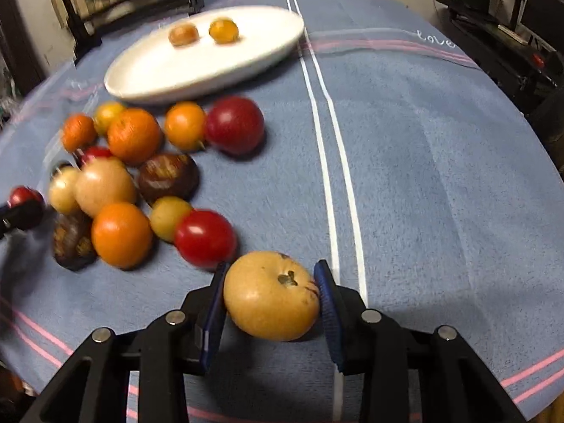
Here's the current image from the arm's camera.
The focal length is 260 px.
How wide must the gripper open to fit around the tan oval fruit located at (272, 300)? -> ~0.038 metres
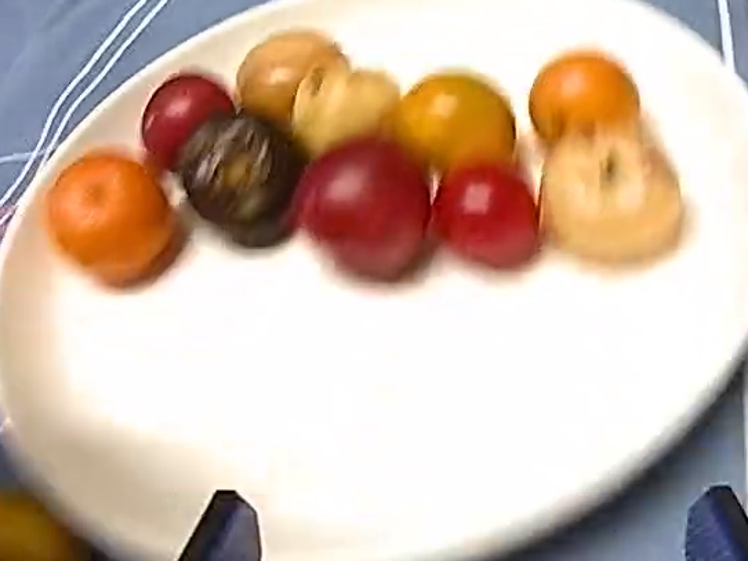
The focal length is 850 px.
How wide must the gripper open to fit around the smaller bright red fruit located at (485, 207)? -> ~0.031 metres
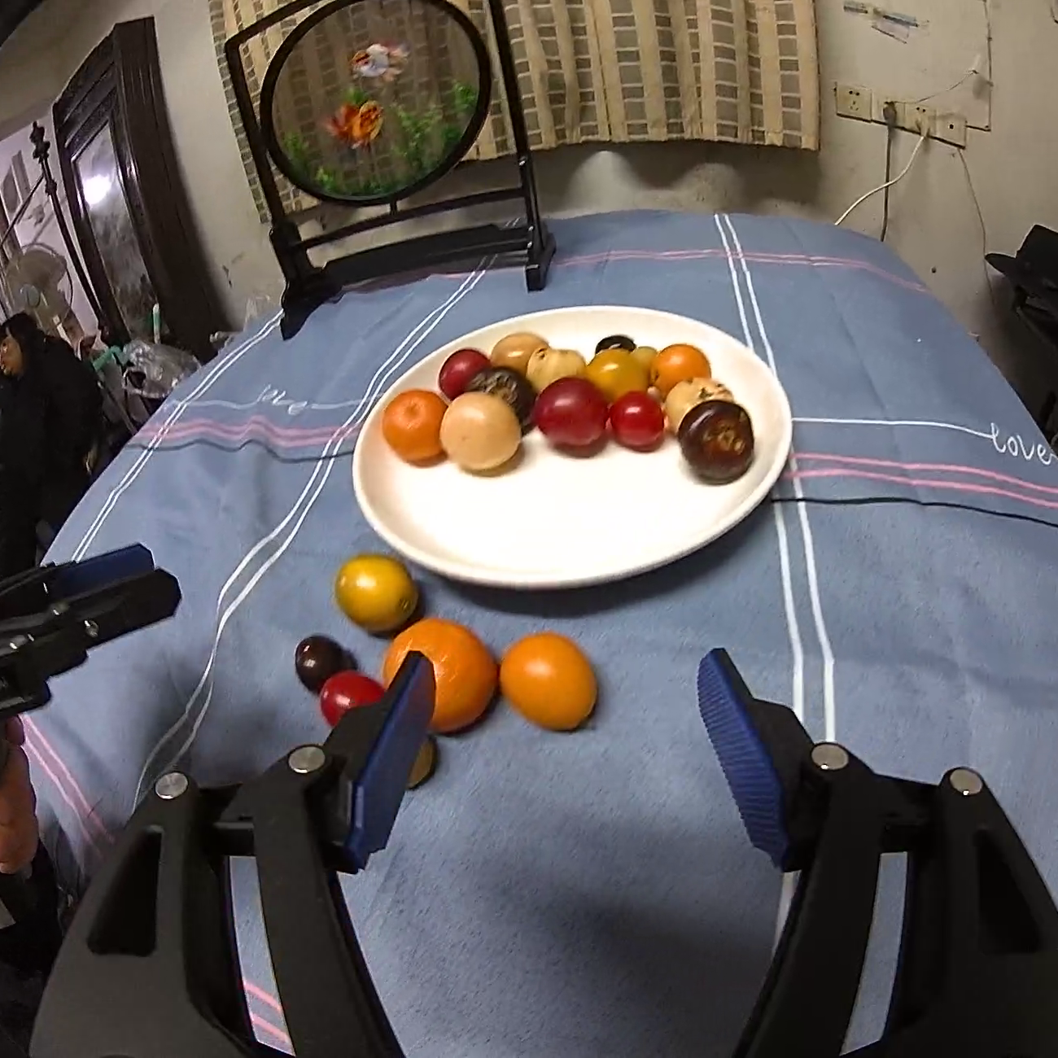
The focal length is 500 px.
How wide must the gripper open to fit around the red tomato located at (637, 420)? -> ~0.031 metres
